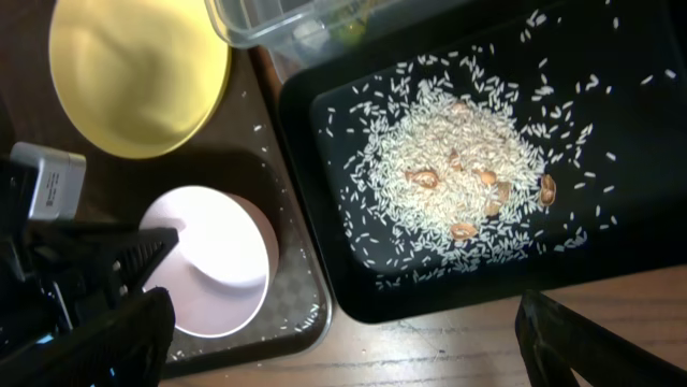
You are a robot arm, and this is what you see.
> Say someone nudges the black tray @ (638, 117) straight toward the middle of the picture. Would it slide left or right?
Left.
> To get the black tray @ (638, 117) more centred, should the arm rotate the camera a bit right?
Yes.
> To centre the yellow plate @ (142, 57), which direction would be productive to pan, left or right?
Left.
